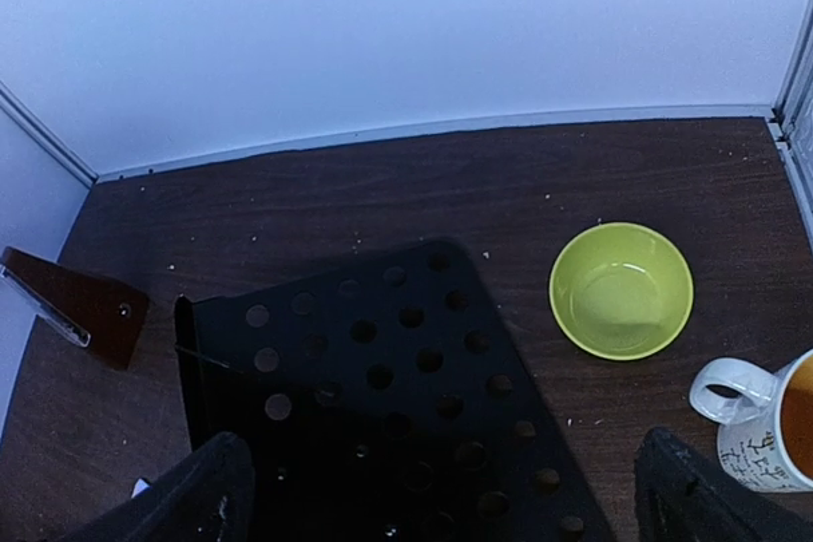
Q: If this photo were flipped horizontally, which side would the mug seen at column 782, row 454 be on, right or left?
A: left
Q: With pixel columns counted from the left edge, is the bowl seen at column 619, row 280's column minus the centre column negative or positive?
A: positive
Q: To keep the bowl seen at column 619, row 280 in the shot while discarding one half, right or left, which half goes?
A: left
